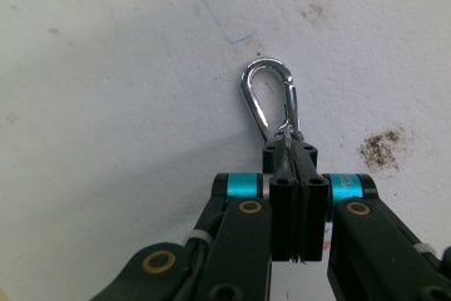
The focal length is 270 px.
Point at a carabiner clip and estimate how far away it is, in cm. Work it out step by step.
Position in the image: (267, 63)
Edges: (248, 104), (295, 97)
Apparent size = √((295 - 248)² + (104 - 97)²) = 48 px
Actual size ≈ 2.2 cm
Distance from the camera = focal length × actual size / apparent size = 270 × 2.2 / 48 = 12.4 cm
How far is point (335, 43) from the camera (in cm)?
12.7
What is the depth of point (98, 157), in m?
0.114
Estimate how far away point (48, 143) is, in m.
0.111
